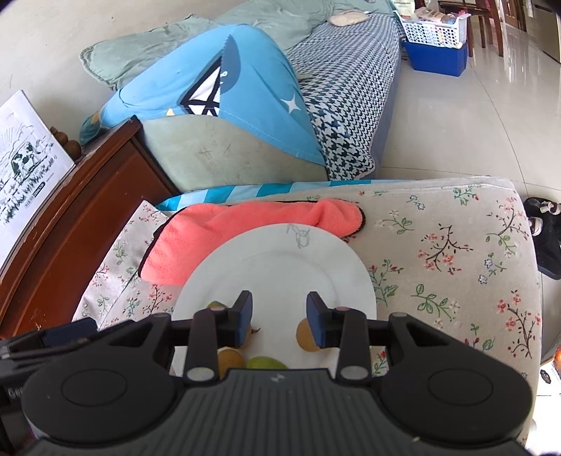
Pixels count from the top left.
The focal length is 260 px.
Depth to the green fruit near column 265, row 363, please. In centimeters, please.

18

is pixel column 325, row 116 further away than 80 cm from cam
Return a boolean.

false

What's the depth of pixel column 231, row 282 in this frame (centimeters)?

28

What distance separates pixel column 453, row 182 from the camera (centimeters)?

25

Camera-wise, pixel column 183, row 260 or pixel column 136, row 348, which is closer?

pixel column 136, row 348

What depth would a depth sensor at the camera report for pixel column 147, row 227 (centimeters)?

43

Where along the depth axis is pixel column 453, row 73, counting from the camera (centimeters)?

103

Roughly how far is the green fruit near column 265, row 363 from pixel column 136, row 348 in the actual scene (centimeters)?

14

